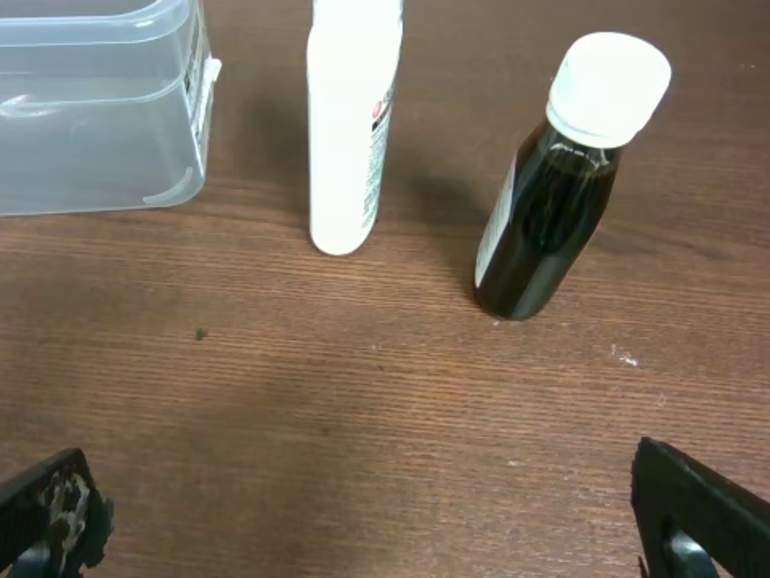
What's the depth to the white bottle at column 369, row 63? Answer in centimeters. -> Estimated at 16.9 cm.
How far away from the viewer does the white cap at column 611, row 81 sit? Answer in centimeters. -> 14.9 cm or so.
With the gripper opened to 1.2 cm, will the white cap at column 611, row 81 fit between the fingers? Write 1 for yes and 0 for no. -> 0
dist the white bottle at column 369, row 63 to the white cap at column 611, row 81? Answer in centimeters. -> That's roughly 7.3 cm.
